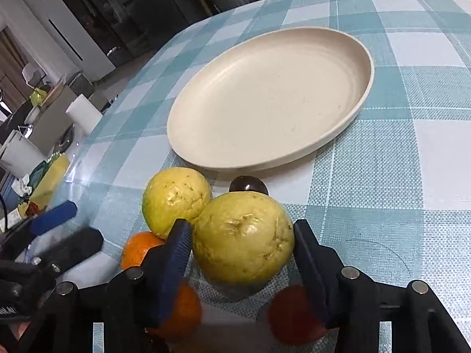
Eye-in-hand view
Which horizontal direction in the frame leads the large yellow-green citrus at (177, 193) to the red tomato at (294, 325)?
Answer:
right
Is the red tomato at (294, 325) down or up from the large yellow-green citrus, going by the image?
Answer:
down
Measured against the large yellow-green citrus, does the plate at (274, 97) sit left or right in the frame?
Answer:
right
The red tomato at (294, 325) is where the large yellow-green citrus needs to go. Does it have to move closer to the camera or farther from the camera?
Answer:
closer
